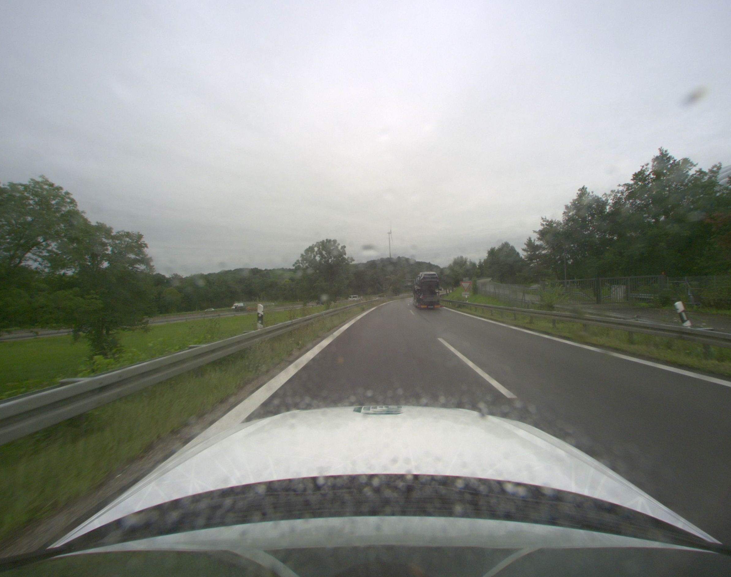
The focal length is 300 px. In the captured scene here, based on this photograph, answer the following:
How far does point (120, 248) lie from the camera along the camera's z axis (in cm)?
2826

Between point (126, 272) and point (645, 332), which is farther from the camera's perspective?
point (126, 272)

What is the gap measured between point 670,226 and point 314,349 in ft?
118

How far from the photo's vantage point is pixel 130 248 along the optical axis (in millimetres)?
29238

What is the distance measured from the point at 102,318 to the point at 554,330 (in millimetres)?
34271

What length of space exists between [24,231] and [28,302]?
162 inches

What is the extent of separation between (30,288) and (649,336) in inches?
1299

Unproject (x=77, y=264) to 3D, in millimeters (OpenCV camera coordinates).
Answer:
(-21922, -1770, 23400)

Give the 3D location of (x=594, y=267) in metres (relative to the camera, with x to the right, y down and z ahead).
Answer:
(25.41, -2.33, 32.48)

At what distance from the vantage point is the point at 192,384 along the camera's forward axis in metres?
4.62

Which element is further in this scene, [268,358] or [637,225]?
[637,225]

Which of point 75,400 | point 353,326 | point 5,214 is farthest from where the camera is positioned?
point 5,214

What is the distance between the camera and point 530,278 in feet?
210

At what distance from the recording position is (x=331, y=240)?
177 ft

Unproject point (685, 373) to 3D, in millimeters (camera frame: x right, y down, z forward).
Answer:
(6082, 1605, 5492)

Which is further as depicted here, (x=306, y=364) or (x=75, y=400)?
(x=306, y=364)

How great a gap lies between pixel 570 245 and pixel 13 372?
61.4m

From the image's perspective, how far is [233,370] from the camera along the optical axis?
552 centimetres

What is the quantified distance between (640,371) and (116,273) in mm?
35259

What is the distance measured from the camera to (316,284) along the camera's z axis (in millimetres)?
48833

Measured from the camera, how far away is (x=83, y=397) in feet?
9.67

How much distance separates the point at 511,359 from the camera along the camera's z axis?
6891mm

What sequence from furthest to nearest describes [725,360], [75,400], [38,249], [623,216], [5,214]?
1. [623,216]
2. [38,249]
3. [5,214]
4. [725,360]
5. [75,400]
